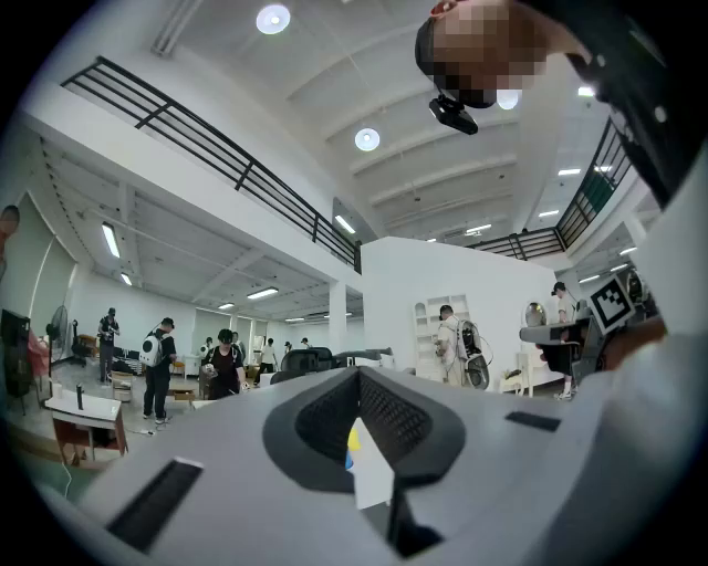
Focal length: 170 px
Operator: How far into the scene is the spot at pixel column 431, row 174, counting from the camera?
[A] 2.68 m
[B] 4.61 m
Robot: B
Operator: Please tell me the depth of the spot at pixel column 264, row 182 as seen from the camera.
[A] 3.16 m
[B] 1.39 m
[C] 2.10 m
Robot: C
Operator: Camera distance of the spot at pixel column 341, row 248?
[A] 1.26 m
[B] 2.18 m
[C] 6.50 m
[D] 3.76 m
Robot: D
